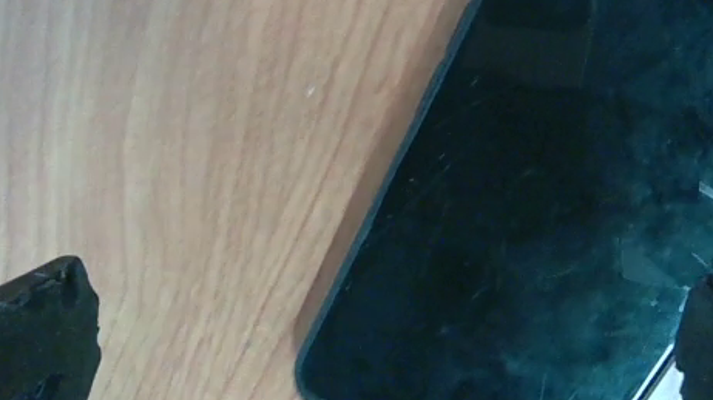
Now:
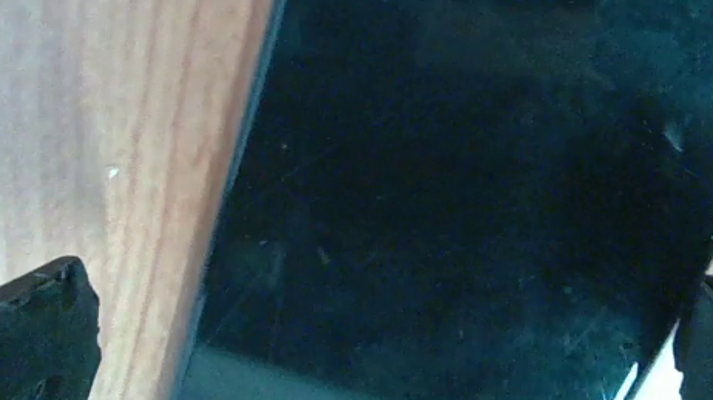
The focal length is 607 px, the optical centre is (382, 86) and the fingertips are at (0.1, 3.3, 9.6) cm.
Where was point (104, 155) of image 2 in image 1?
[306, 77]
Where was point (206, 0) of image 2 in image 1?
out of view
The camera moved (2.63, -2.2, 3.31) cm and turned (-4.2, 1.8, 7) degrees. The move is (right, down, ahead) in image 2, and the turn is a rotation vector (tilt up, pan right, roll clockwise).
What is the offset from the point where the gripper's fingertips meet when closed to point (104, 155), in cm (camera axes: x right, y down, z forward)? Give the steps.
Same point in image 1: (306, 77)
Lens distortion: small
With the camera's turn undone = (306, 77) rotated by (4.2, -1.8, -7) degrees = (283, 43)
Disparity in x = 283 - 104 = 179 px
Pixels from centre = 283 - 382 = -99 px
Depth = (focal length * move right - pixels from centre * move ahead) / disparity = (607 * 2.63 - (-99) * 3.31) / 179 = (1596.41 - (-327.69)) / 179 = 1924.1 / 179 = 10.7 cm
Right of the camera = (x - centre x) * depth / focal length = (104 - 382) * 10.7 / 607 = -4.9 cm
Down from the camera = (y - centre y) * depth / focal length = (155 - 86) * 10.7 / 607 = 1.2 cm
Offset = (right, down, depth) - fingertips = (-4.9, 1.2, 10.7) - (0.1, 3.3, 9.6) = (-5.0, -2.1, 1.1) cm
Between the fingers? no
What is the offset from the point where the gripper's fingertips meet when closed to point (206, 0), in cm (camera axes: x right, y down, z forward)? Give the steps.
Same point in image 1: out of view, so can't triangulate
Depth by eye ≈ 9.7 cm
Right of the camera = (x - centre x) * depth / focal length = (206 - 382) * 9.7 / 607 = -2.8 cm
Down from the camera = (y - centre y) * depth / focal length = (0 - 86) * 9.7 / 607 = -1.4 cm
Offset = (right, down, depth) - fingertips = (-2.8, -1.4, 9.7) - (0.1, 3.3, 9.6) = (-2.9, -4.7, 0.1) cm
Between the fingers? no
